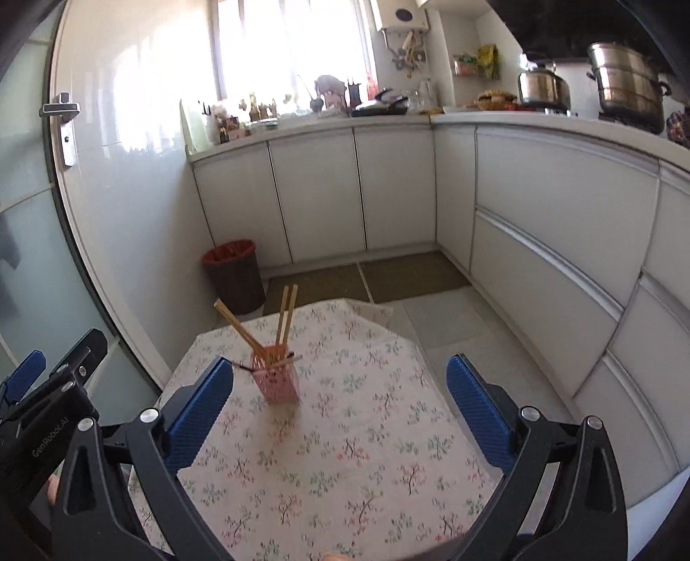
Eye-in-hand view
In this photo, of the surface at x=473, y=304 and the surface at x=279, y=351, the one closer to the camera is the surface at x=279, y=351.
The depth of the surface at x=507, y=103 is 35.1in.
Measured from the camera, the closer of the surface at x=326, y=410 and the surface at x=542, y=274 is the surface at x=326, y=410.
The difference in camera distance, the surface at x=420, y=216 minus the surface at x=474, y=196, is 16.8in.
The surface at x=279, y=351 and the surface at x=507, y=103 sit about 57.6in from each other.
